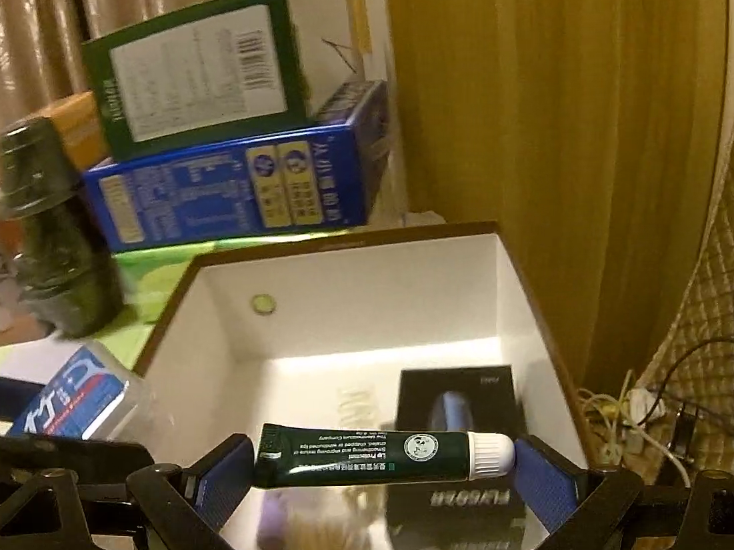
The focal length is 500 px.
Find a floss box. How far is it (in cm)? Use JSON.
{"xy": [74, 395], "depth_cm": 16.3}
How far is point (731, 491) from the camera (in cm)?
7.1
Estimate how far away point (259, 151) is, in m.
0.385
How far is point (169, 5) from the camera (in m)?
1.046
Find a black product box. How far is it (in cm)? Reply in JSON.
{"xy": [455, 415], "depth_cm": 31.1}
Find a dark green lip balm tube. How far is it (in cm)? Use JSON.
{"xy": [377, 454], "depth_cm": 13.6}
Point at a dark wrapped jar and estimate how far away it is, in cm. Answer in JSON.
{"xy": [51, 241], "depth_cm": 43.9}
